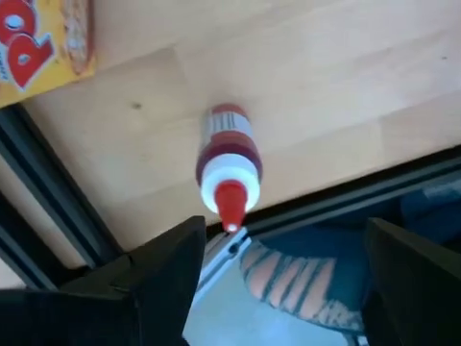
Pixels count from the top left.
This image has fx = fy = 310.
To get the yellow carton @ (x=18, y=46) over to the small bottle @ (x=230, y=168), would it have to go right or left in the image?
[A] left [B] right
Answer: [B]
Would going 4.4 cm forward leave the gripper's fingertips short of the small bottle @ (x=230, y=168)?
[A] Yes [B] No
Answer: [B]
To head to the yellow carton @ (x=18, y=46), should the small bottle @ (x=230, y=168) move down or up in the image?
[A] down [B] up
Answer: [B]
